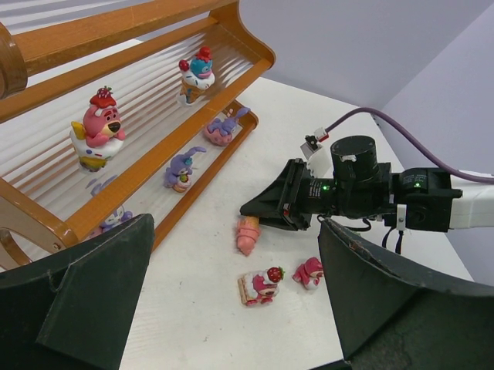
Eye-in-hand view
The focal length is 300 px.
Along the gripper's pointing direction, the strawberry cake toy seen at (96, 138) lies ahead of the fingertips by 10.2 centimetres.
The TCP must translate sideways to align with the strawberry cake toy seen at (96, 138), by 11.6 centimetres to the left.
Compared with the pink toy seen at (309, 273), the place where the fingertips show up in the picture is higher.
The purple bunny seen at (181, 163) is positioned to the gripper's left.
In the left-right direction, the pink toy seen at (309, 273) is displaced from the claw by 10.7 centimetres to the right.
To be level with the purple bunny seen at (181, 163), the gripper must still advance 23.9 centimetres.
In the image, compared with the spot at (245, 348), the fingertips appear higher.
